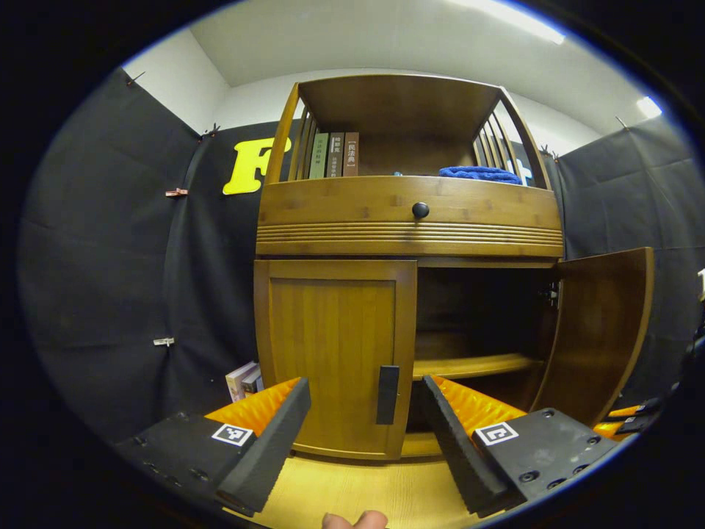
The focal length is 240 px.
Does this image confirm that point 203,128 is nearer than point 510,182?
No

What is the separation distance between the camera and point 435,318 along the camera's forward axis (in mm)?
667

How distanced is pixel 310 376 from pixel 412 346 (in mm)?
191

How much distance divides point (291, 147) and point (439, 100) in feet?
2.09

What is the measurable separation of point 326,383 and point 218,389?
837 mm

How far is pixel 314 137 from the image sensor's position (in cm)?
62.3

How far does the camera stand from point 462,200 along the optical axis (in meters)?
0.33

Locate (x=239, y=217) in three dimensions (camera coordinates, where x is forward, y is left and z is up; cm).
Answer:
(84.3, 45.4, 21.5)

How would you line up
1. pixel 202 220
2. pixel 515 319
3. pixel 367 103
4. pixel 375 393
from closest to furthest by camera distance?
pixel 375 393, pixel 515 319, pixel 367 103, pixel 202 220

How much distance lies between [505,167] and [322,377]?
699 millimetres

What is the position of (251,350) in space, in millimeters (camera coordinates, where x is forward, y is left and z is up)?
(823, 409, -389)

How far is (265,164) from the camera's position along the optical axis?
857 millimetres

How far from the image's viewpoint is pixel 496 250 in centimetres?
31.6

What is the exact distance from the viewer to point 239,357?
2.700 ft

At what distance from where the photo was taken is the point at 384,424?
0.31m

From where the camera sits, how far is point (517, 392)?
1.140 feet

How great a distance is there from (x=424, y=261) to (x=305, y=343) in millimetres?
249

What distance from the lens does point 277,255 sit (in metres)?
0.39

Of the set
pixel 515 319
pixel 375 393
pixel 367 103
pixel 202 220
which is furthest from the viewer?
pixel 202 220

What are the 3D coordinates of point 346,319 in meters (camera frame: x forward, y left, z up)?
(0.367, 0.011, -0.101)

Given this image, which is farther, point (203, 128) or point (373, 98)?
point (203, 128)

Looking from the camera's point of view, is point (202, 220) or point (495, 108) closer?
point (495, 108)

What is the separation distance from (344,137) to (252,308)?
29.50 inches
